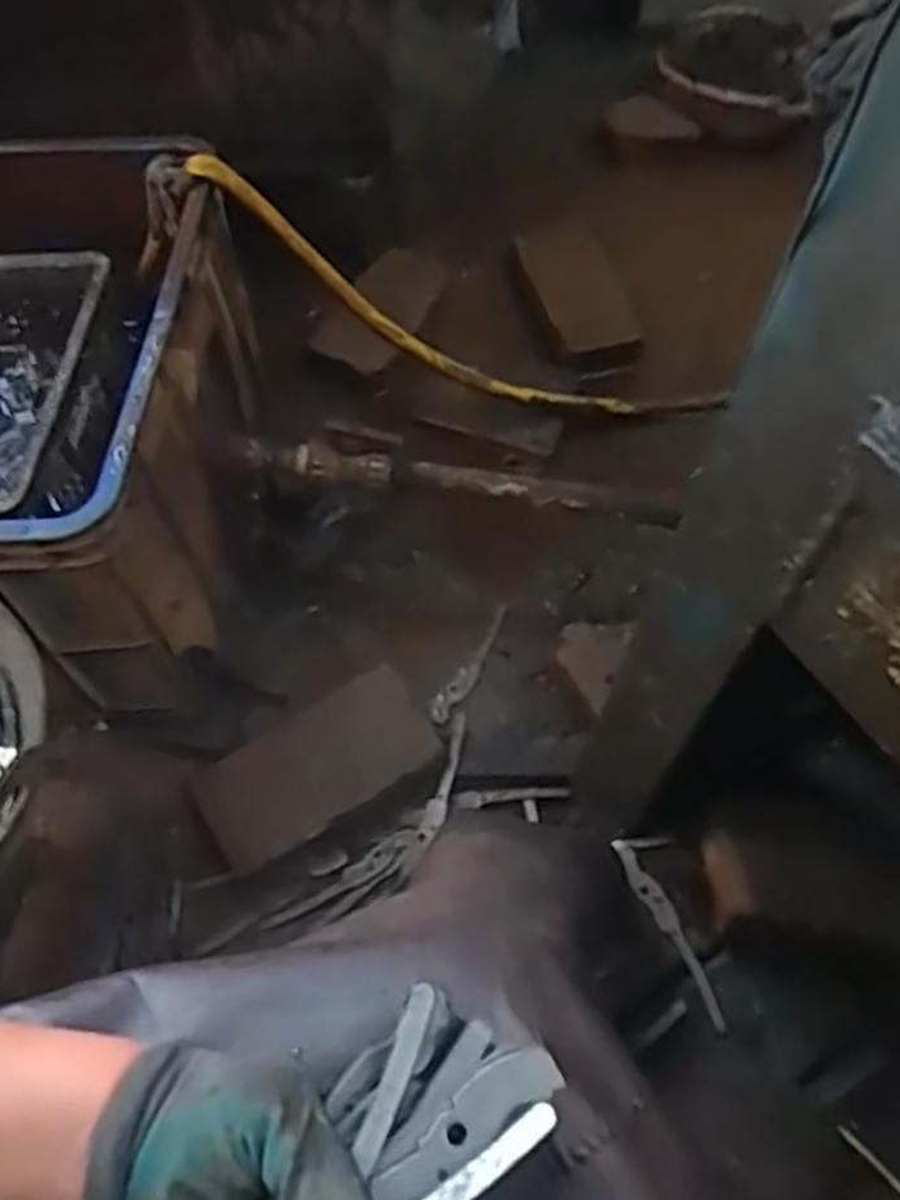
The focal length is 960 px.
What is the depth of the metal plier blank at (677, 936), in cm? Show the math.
Edge pixels: (636, 840), (725, 1032)
Actual size ≈ 19.3 cm
Apparent size = √((725 - 636)² + (1032 - 840)²) = 212 px
Distance from the camera = focal length × actual size / apparent size = 960 × 19.3 / 212 = 87.4 cm
